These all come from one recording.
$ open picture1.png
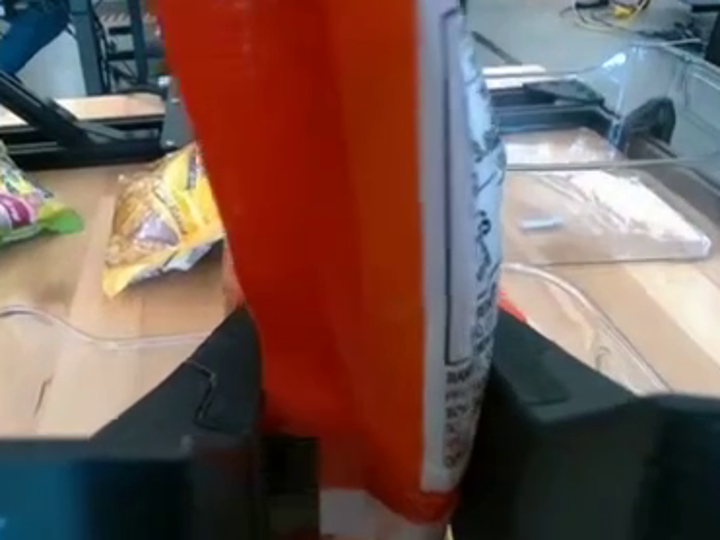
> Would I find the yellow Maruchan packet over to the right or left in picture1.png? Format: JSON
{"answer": "left"}
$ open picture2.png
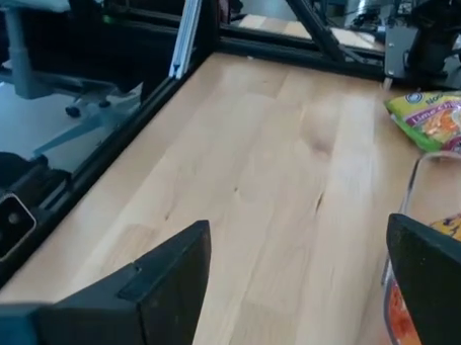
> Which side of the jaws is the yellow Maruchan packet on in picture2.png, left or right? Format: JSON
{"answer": "right"}
